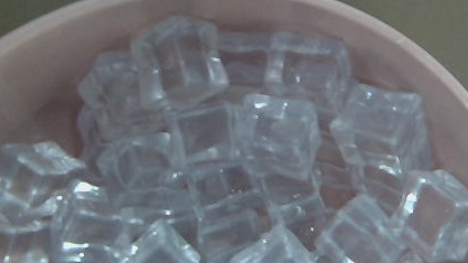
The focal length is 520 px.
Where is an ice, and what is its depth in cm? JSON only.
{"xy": [441, 215], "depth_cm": 18.4}
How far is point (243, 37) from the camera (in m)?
0.17
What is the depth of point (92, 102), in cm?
17.5
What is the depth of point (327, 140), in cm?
19.1
